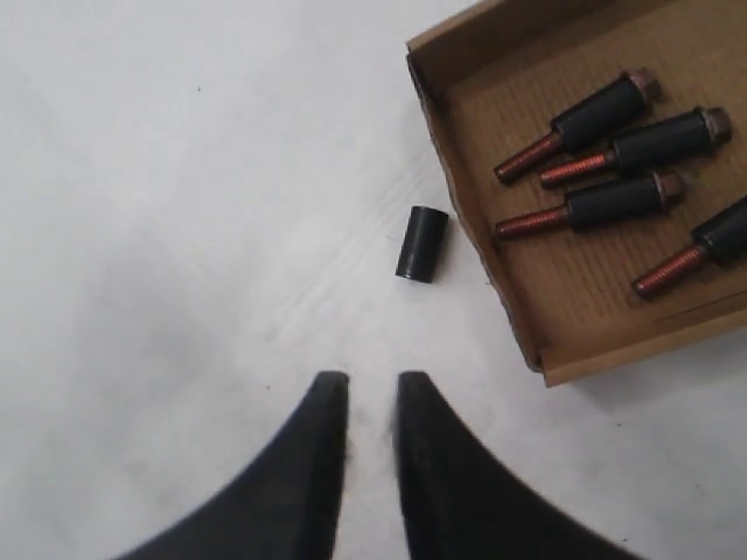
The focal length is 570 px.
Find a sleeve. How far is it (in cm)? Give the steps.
Location: (421, 243)
Edge pixels: (414, 281), (432, 208)
Size in the image = √((432 − 414)² + (281 − 208)²) = 75 px
Physical size ≈ 3.5 cm
Depth = focal length × physical size / size in the image = 570 × 3.5 / 75 = 26.6 cm
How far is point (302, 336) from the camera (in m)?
0.287
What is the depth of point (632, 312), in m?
0.244
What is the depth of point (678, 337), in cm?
20.4
